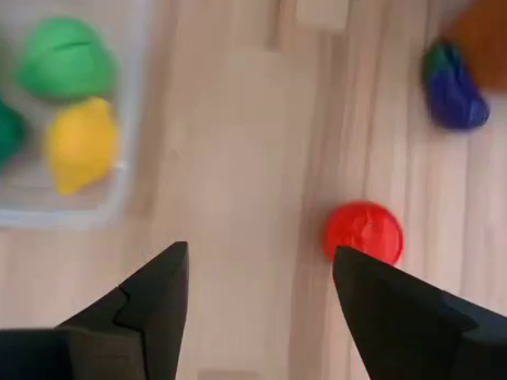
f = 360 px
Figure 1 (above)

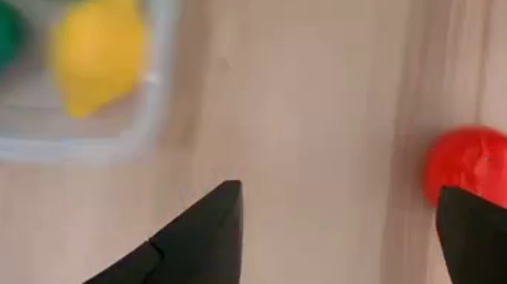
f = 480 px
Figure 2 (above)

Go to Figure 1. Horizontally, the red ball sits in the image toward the right.
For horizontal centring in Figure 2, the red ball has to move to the left.
